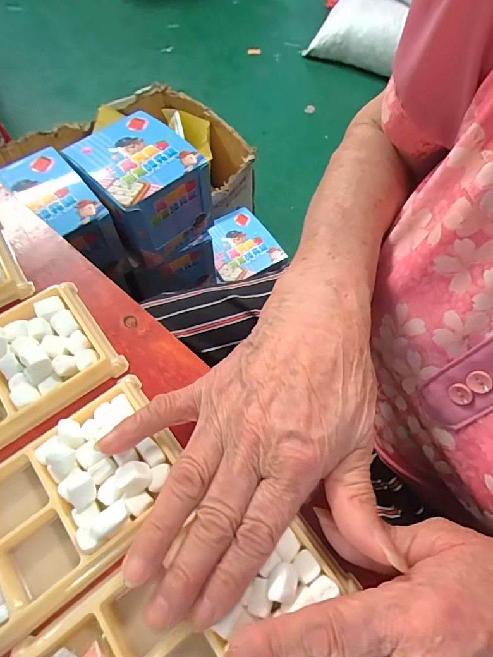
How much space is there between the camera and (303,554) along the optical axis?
0.185 meters

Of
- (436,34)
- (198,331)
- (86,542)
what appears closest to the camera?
(86,542)

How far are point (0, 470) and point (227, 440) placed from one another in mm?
127

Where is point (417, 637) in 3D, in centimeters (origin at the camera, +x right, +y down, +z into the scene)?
(6.1, 11.1, 14.1)

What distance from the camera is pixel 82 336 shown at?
23.9 centimetres

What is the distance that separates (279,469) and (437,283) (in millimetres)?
137

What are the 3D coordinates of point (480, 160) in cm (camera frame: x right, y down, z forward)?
(12.0, -8.6, 20.2)

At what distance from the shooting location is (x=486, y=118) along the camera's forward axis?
7.55 inches

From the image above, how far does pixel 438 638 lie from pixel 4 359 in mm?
243

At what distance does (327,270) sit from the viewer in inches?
8.51

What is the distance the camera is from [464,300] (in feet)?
0.698

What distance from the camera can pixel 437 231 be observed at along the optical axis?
211 millimetres

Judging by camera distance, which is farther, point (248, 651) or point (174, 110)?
point (174, 110)

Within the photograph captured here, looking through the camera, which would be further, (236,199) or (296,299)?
(236,199)

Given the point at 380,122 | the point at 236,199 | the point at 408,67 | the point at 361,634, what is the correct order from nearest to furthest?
the point at 361,634
the point at 408,67
the point at 380,122
the point at 236,199

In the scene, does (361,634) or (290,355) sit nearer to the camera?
(361,634)

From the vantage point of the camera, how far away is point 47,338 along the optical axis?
23.7 centimetres

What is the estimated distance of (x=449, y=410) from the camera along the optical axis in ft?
0.776

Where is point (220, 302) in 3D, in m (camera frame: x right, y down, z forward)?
(-0.031, -0.031, 0.470)

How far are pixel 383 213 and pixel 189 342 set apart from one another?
0.270 m

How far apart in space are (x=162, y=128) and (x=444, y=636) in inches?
24.75

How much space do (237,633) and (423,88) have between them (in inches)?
11.63

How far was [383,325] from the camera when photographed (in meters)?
0.261
